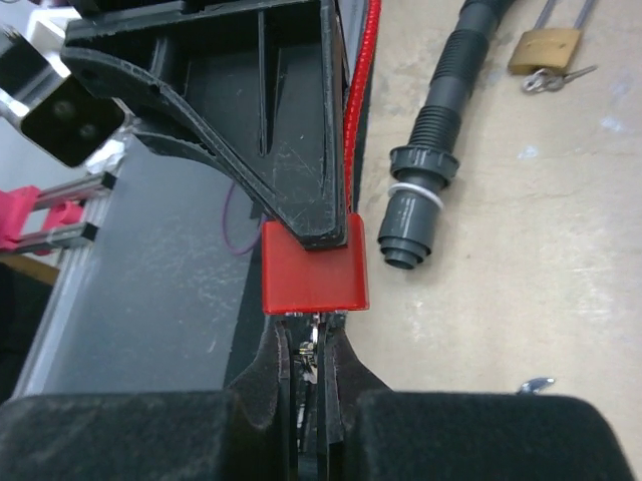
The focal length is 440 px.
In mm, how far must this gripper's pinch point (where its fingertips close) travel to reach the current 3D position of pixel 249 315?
383

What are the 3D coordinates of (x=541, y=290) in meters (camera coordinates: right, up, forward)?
(0.184, -0.042, 0.363)

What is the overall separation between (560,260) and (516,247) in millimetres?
37

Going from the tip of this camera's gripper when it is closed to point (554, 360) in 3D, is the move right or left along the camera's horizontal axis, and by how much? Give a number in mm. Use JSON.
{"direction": "right", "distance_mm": 185}

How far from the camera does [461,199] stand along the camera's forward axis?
0.44m

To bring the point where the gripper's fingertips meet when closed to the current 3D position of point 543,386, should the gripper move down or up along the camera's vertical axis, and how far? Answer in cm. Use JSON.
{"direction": "down", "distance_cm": 8.4}

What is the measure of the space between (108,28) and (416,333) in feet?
1.12

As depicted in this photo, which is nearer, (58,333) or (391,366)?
(391,366)

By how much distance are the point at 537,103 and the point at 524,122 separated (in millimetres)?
23

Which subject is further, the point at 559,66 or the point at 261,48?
the point at 559,66

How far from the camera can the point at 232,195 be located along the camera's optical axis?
24.68 inches

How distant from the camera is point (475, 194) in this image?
0.43m

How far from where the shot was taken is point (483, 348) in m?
0.37

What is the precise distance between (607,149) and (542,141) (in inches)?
2.17

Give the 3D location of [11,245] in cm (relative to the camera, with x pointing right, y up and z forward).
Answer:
(-66.9, -1.0, 92.3)

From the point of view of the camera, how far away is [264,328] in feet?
1.63

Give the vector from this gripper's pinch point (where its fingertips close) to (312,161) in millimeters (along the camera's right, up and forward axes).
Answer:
(1, 53, -11)

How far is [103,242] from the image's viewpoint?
2.538ft

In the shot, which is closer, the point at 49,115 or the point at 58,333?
the point at 49,115

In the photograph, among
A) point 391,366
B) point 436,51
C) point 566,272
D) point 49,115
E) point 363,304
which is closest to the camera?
point 363,304

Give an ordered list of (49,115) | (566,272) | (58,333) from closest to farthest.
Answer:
(49,115) → (566,272) → (58,333)

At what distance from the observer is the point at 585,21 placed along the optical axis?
0.44 meters

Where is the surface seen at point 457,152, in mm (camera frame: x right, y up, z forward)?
(144, 92, 462)

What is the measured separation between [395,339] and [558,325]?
13.9cm

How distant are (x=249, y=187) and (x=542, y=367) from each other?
303 mm

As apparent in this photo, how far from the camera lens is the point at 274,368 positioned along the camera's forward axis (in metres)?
0.10

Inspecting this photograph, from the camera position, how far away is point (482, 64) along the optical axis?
46.9cm
